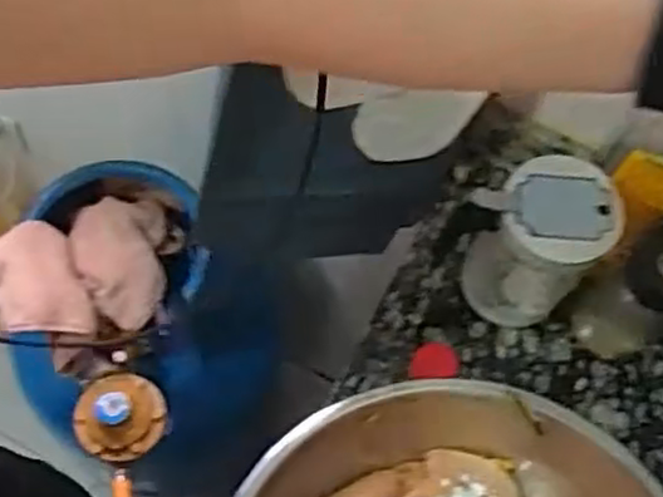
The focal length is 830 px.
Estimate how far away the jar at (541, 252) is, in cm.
59.8
